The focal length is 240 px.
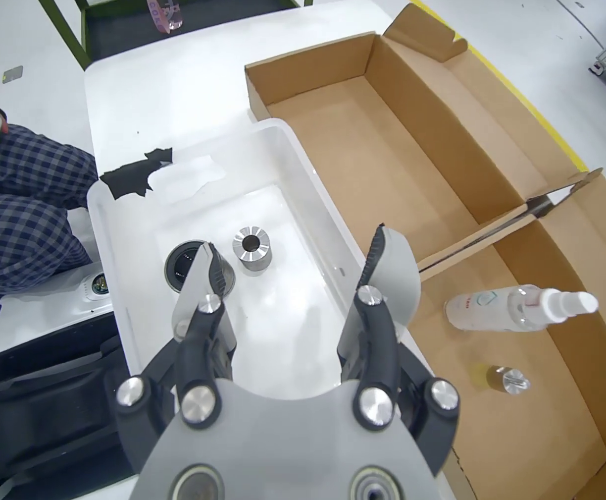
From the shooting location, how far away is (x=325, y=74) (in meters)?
0.35

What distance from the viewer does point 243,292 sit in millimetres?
274

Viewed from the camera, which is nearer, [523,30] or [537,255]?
[537,255]

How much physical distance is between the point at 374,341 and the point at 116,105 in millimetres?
485

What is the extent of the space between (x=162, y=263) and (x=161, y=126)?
0.702 ft

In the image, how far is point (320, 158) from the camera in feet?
1.08

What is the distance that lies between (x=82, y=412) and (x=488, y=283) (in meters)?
0.79

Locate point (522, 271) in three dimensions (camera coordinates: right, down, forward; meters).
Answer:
(0.271, 0.027, 0.284)

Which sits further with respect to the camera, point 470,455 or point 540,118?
point 540,118

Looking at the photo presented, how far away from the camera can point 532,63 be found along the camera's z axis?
148.0 centimetres

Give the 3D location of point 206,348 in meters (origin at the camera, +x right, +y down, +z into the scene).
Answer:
(-0.030, 0.030, 0.072)

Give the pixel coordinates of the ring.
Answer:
(179,264)

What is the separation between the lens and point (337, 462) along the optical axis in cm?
5.0

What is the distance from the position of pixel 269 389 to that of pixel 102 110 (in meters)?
0.47

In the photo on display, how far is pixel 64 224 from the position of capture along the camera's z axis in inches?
15.43

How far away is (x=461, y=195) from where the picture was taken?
0.32 meters

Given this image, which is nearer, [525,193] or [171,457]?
[171,457]

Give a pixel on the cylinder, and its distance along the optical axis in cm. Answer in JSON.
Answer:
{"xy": [251, 248], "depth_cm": 24.5}

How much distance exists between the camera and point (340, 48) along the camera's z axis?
1.051ft
